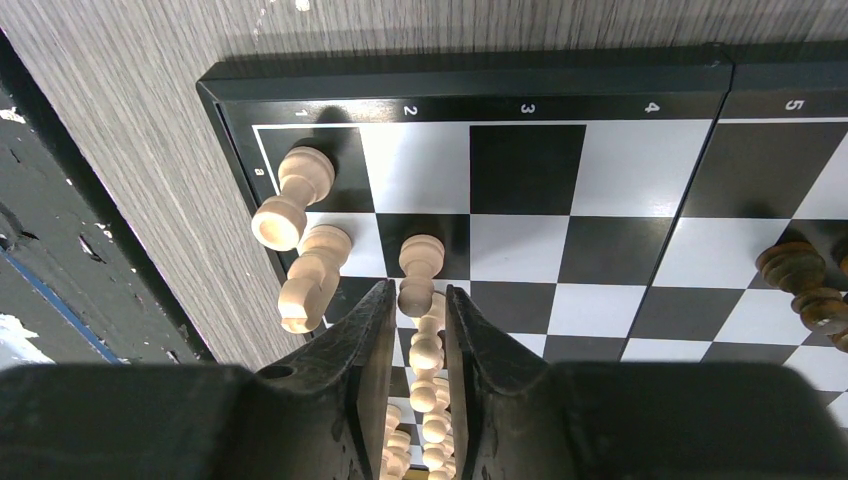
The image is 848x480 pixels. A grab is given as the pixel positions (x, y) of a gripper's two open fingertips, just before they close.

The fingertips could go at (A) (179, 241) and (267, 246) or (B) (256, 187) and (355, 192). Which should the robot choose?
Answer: B

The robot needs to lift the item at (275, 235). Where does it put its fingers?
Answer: [[249, 176], [356, 182]]

